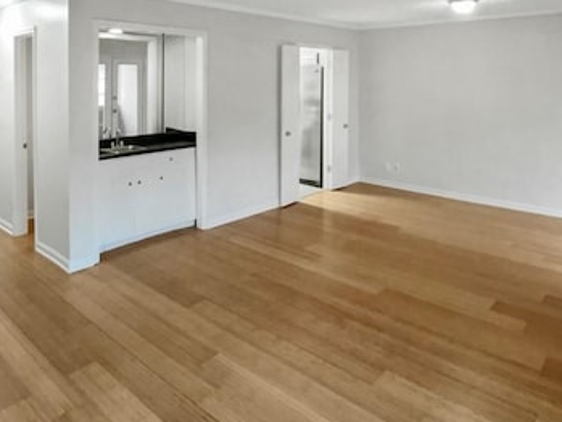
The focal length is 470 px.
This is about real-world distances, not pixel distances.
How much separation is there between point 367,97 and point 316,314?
16.0 feet

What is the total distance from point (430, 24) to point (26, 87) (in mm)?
5247

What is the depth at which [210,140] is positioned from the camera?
5306 mm

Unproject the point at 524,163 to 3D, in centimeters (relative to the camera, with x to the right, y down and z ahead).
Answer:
(319, -63, 590)

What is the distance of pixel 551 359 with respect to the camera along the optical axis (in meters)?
2.81

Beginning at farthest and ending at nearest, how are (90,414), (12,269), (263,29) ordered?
(263,29), (12,269), (90,414)

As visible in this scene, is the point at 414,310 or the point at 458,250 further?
the point at 458,250

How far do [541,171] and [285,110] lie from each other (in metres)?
3.38

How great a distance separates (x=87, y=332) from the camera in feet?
10.7

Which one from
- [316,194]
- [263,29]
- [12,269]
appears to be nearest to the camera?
[12,269]

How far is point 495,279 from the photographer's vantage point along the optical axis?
3961 millimetres

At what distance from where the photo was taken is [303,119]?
7.69m

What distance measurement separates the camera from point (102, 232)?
4670 millimetres

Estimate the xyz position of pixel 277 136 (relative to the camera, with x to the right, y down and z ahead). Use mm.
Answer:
(-29, -1010, 6121)

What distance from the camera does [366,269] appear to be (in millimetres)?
4226

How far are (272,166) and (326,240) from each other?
158cm

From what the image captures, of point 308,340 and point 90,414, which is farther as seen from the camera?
point 308,340

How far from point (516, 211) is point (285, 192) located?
305cm

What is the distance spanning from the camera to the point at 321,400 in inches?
99.7

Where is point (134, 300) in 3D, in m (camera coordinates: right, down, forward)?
(-1.11, 0.67, 3.71)

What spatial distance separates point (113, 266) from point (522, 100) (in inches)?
205

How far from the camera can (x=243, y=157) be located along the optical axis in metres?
5.76

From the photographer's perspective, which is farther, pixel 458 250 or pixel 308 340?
pixel 458 250
